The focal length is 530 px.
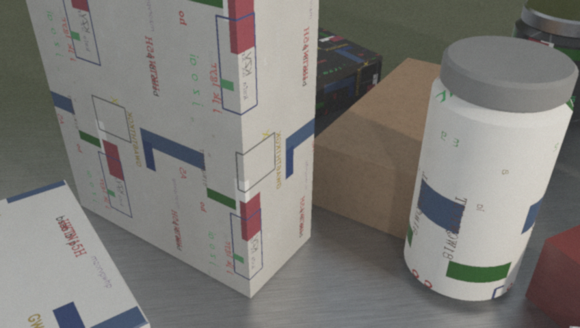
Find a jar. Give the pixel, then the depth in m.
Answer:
(486,162), 0.256 m

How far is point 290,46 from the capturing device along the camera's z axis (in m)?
0.262

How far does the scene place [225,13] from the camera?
223 mm

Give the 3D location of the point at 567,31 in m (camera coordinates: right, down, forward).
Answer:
(0.232, -0.111, 0.446)

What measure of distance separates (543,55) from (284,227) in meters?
0.169

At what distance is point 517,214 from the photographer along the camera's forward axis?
0.273 meters

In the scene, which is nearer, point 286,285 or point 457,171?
point 457,171

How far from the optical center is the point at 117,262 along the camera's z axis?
340 mm

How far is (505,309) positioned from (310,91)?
170 mm

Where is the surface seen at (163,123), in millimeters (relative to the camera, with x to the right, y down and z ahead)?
(-67, -22, 283)

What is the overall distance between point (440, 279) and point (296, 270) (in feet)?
0.286

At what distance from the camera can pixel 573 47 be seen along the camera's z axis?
1.469ft

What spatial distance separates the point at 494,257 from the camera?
289 millimetres

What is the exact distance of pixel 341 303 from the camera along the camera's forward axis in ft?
1.027

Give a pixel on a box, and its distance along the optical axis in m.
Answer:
(376, 151), 0.352 m

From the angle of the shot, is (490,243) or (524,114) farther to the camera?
(490,243)

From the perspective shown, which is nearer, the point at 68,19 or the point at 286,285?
the point at 68,19

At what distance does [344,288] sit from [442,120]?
0.121 m

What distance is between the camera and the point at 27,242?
0.803 feet
